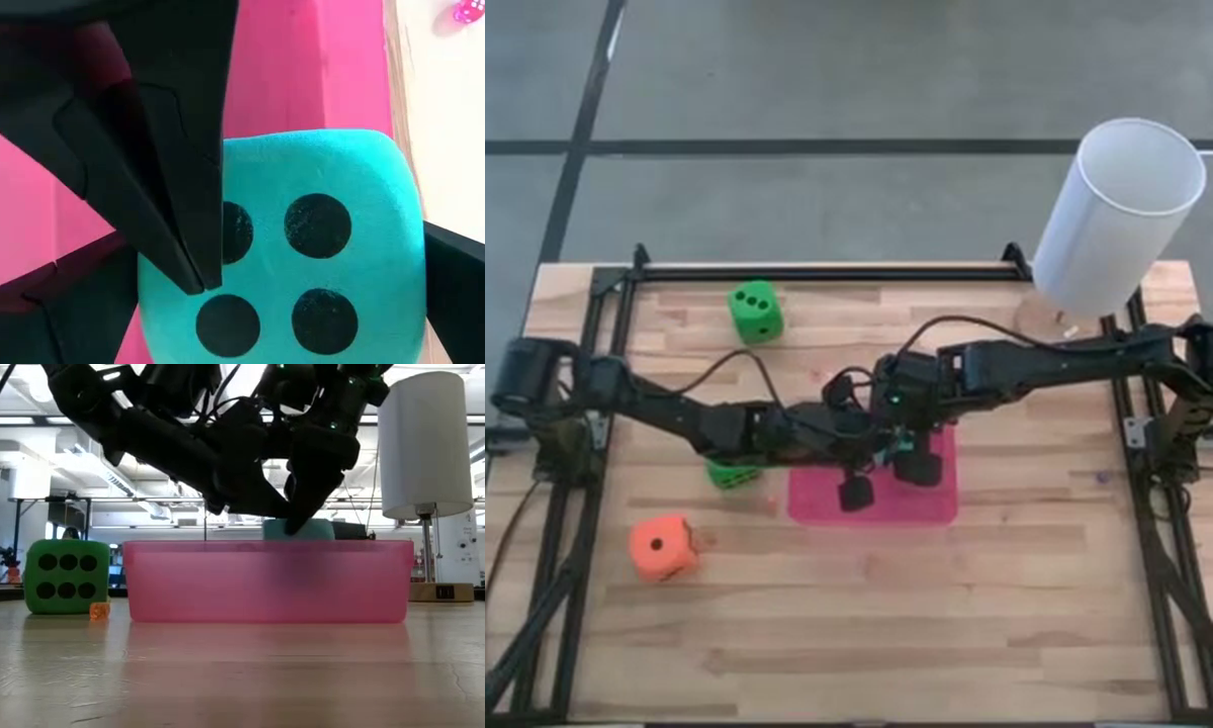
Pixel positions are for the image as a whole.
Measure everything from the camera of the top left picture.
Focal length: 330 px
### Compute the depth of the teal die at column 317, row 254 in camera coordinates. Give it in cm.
roughly 8.3 centimetres

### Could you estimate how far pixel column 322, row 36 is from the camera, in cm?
roughly 20.8 centimetres

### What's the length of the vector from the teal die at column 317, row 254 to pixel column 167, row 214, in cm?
roughly 3.9 centimetres

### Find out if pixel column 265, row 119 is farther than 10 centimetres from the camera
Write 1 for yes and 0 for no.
1

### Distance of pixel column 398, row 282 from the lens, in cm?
roughly 8.1 centimetres

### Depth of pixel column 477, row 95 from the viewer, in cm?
roughly 20.7 centimetres

